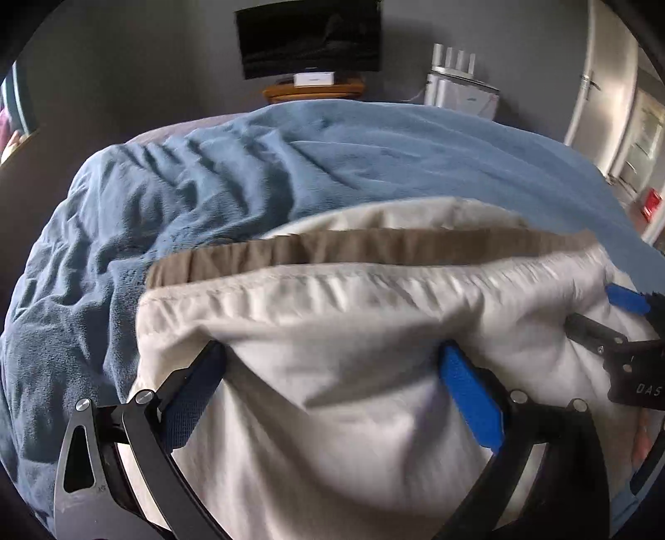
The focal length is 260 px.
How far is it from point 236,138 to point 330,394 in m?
0.436

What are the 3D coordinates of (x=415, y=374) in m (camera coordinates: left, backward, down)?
(-0.036, -0.101, 0.044)

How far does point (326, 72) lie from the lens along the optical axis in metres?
0.886

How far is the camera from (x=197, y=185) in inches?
12.33

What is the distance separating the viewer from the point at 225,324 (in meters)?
0.094

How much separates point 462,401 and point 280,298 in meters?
0.081

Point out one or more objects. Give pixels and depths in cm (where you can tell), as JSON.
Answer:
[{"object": "brown band", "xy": [374, 245]}, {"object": "large cream garment", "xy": [353, 374], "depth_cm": 9.4}, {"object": "door", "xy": [602, 83]}]

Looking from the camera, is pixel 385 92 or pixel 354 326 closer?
pixel 354 326

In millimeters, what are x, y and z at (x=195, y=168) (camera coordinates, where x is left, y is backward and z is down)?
(213, -334, -163)

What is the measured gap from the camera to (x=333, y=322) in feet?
0.294

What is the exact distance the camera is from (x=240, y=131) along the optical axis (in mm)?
392

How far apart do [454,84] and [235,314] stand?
1.398 metres

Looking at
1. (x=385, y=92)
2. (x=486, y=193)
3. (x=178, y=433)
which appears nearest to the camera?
(x=178, y=433)

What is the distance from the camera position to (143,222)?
0.275 meters

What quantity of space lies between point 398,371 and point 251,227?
22.6cm

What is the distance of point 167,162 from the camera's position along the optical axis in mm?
358

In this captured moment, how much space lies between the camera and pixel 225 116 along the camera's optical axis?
1.916 feet
